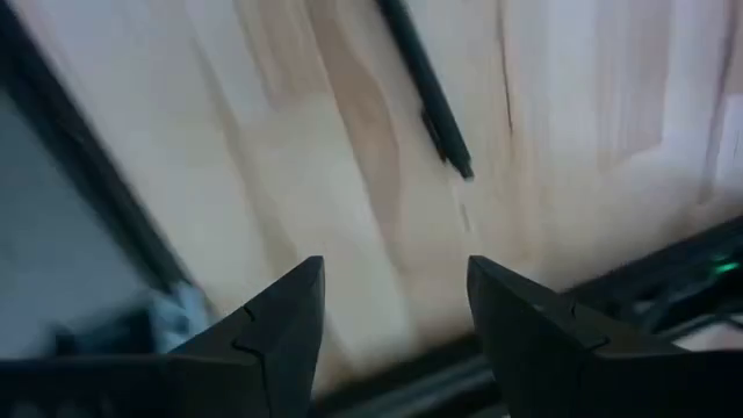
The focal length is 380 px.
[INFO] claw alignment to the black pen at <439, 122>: right by 2.3 cm / up by 3.1 cm
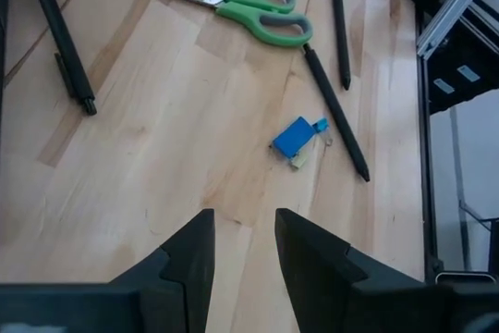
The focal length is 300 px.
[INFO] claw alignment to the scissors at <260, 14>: right by 2.6 cm / up by 9.5 cm
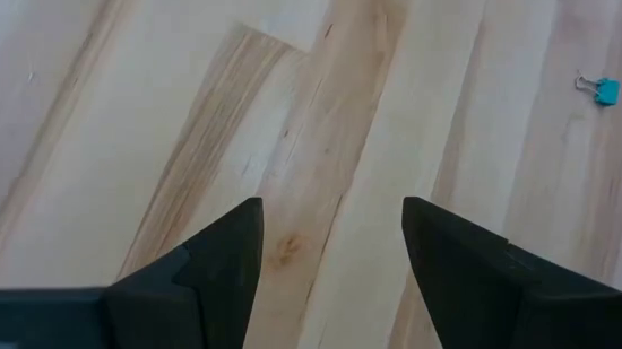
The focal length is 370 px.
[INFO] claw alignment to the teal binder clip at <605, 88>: right by 17.7 cm / up by 1.4 cm
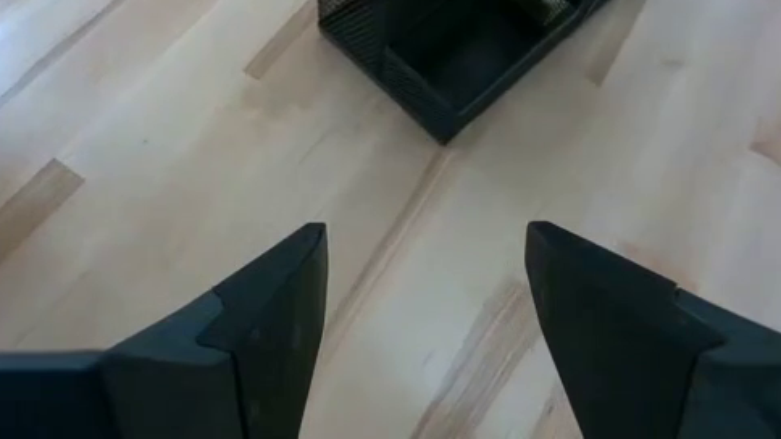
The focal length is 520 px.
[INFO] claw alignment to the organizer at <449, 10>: right by 3.1 cm / up by 2.9 cm
